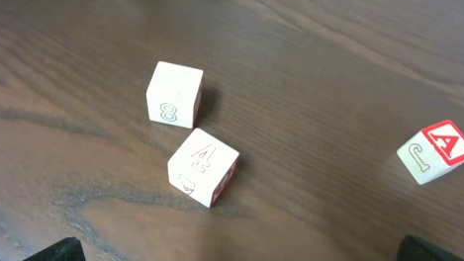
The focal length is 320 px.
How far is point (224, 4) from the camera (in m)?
0.29
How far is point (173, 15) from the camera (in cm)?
27.8
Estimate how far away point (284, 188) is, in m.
0.21
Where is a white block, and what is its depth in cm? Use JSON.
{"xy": [202, 164], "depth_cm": 17.5}
